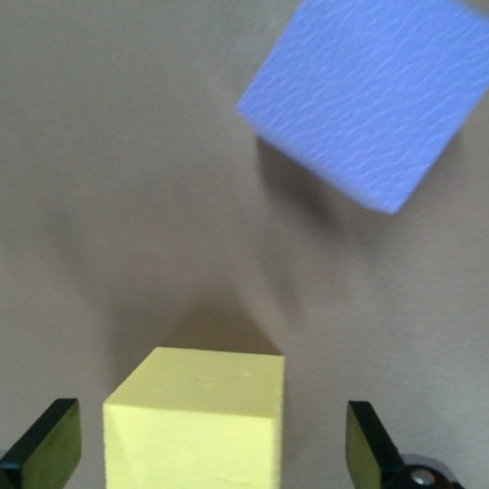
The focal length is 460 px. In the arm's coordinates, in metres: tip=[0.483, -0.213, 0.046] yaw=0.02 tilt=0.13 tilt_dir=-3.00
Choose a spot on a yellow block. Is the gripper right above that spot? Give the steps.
Yellow block: at (195, 419)
Going straight down, the gripper lands at: (213, 426)
Error right in the picture: about -0.005 m
Error up in the picture: about 0.005 m
Picture right, in the arm's axes = (cos(yaw), sin(yaw)) = (cos(0.02), sin(0.02)) = (1.000, 0.020)
Picture up, in the arm's axes = (-sin(yaw), cos(yaw)) = (-0.020, 1.000)
Move = error right * picture right + error up * picture up = -0.005 * (1.000, 0.020) + 0.005 * (-0.020, 1.000) = (-0.005, 0.005) m
Goal = tip + move = (0.483, -0.213) + (-0.005, 0.005) = (0.478, -0.208) m
Length of the move = sqrt((-0.005)^2 + 0.005^2) = 0.007 m
Lined up (within 0.02 m)? 0.007 < 0.02, so yes
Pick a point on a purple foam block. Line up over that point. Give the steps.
Purple foam block: at (382, 62)
Going straight down, the gripper lands at: (213, 426)
Error right in the picture: about 0.056 m
Error up in the picture: about 0.120 m
Picture right, in the arm's axes = (cos(yaw), sin(yaw)) = (cos(0.02), sin(0.02)) = (1.000, 0.020)
Picture up, in the arm's axes = (-sin(yaw), cos(yaw)) = (-0.020, 1.000)
Move = error right * picture right + error up * picture up = 0.056 * (1.000, 0.020) + 0.120 * (-0.020, 1.000) = (0.054, 0.121) m
Goal = tip + move = (0.483, -0.213) + (0.054, 0.121) = (0.537, -0.092) m
Length of the move = sqrt(0.054^2 + 0.121^2) = 0.133 m
Lined up before the move (within 0.02 m)? 0.133 >= 0.02, so no
